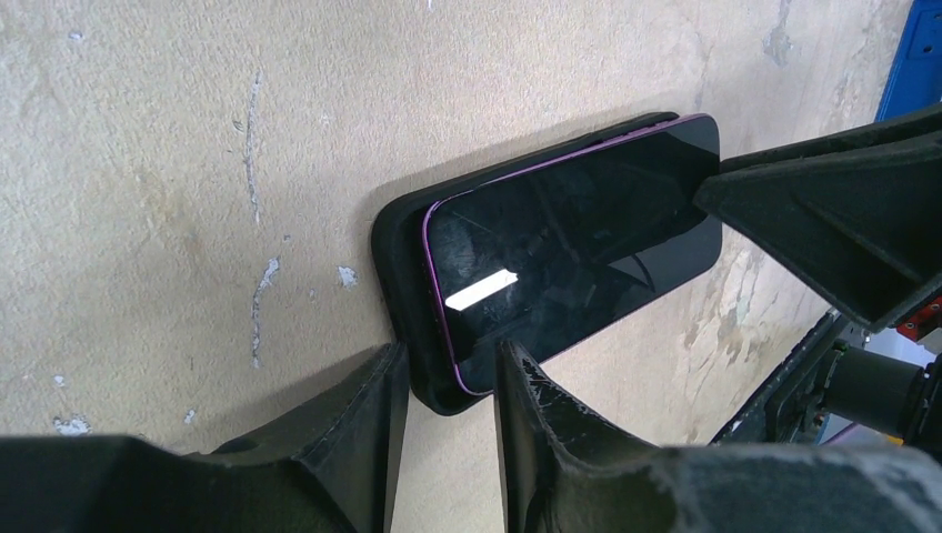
**Question:** Current distance from fingertips to the black phone case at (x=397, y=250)? Round it.
**Answer:** ~4 cm

